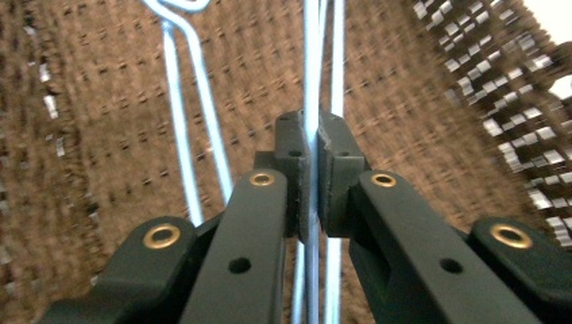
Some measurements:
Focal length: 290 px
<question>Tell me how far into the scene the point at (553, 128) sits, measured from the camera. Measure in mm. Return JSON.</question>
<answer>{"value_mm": 158}</answer>
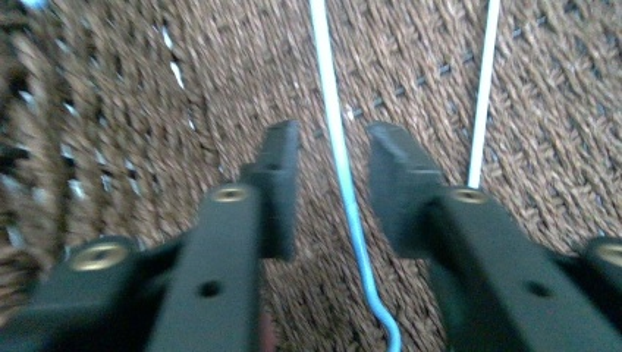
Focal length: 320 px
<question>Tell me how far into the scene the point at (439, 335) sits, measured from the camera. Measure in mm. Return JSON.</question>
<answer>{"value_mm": 143}</answer>
